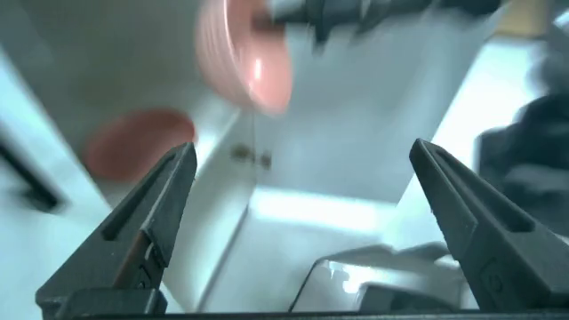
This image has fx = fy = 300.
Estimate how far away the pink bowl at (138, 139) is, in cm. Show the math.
Actual size ≈ 16.1 cm
Opposite edges: (93, 173), (176, 112)
Size in the image = √((176 - 93)² + (173 - 112)²) = 103 px
Distance = focal length · actual size / size in the image = 300 · 16.1 / 103 = 46.9 cm
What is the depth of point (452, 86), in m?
0.558
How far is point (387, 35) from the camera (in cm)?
50.5
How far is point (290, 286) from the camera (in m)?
0.767
